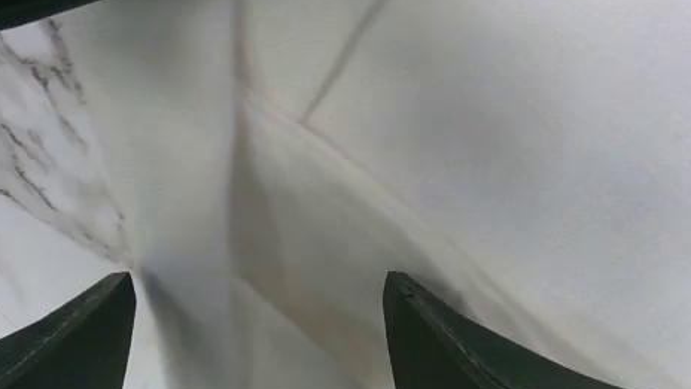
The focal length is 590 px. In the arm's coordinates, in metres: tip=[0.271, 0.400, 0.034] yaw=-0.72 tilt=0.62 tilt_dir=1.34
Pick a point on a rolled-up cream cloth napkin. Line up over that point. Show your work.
Rolled-up cream cloth napkin: at (477, 87)
Spot straight below the gripper: (279, 260)
Error right in the picture ≈ 0.049 m
Error up in the picture ≈ 0.049 m
Picture right, in the arm's axes = (cos(yaw), sin(yaw)) = (cos(-0.72), sin(-0.72)) = (0.752, -0.659)
Picture up, in the arm's axes = (-sin(yaw), cos(yaw)) = (0.659, 0.752)
Move = error right * picture right + error up * picture up = 0.049 * (0.752, -0.659) + 0.049 * (0.659, 0.752) = (0.069, 0.005) m
New position = tip + move = (0.271, 0.400) + (0.069, 0.005) = (0.340, 0.405) m
Length of the move = sqrt(0.069^2 + 0.005^2) = 0.069 m
Already lined up (within 0.02 m)? 0.069 >= 0.02, so no
